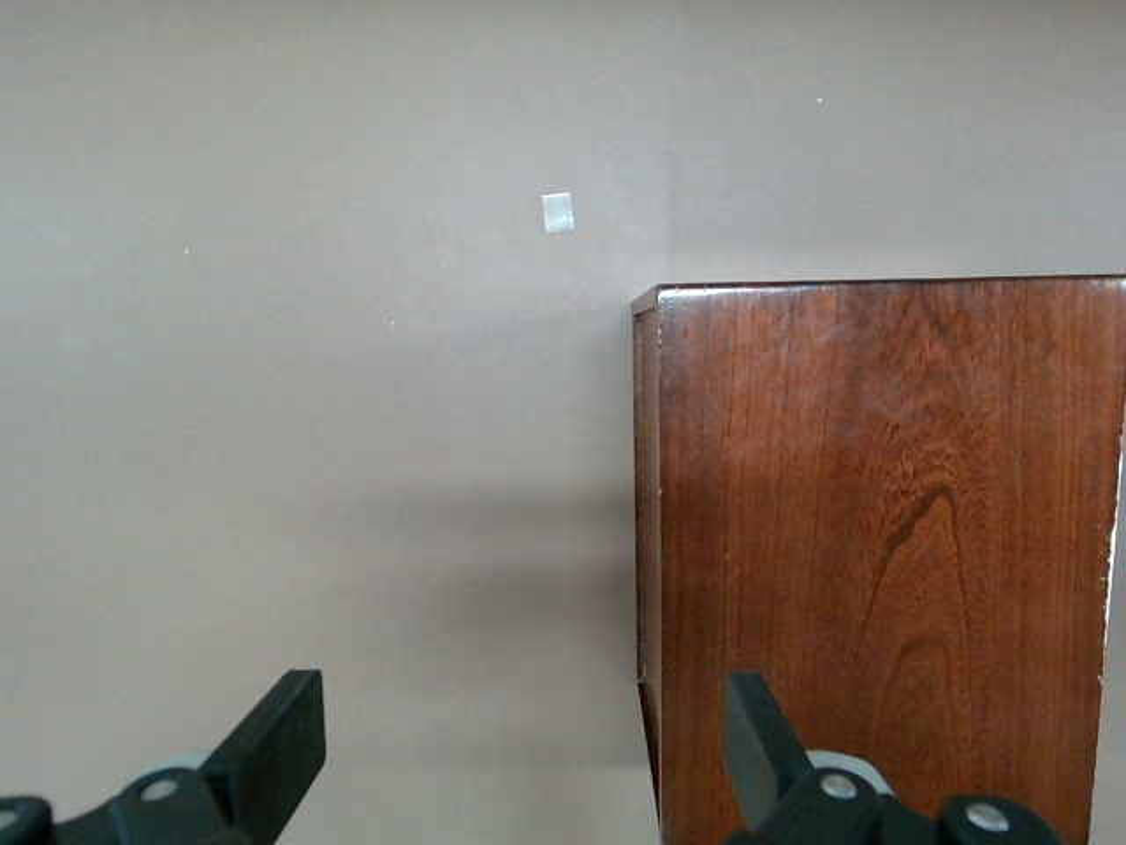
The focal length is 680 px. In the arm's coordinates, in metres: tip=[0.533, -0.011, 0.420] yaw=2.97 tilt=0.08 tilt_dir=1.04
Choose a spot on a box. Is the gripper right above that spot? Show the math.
Box: pixel (880, 564)
Going straight down, the gripper lands at: (569, 424)
Gap right in the image ~ 0.179 m
Gap up in the image ~ -0.050 m
Image right, in the arm's axes = (cos(yaw), sin(yaw)) = (cos(2.97), sin(2.97)) = (-0.985, 0.171)
Image up, in the arm's axes = (-sin(yaw), cos(yaw)) = (-0.171, -0.985)
Move = gap right * image right + gap up * image up = 0.179 * (-0.985, 0.171) + (-0.050) * (-0.171, -0.985) = (-0.168, 0.080) m
New position = tip + move = (0.533, -0.011) + (-0.168, 0.080) = (0.365, 0.069) m
Length of the move = sqrt((-0.168)**2 + 0.080**2) = 0.186 m
Lined up (within 0.02 m)? 0.186 >= 0.02, so no
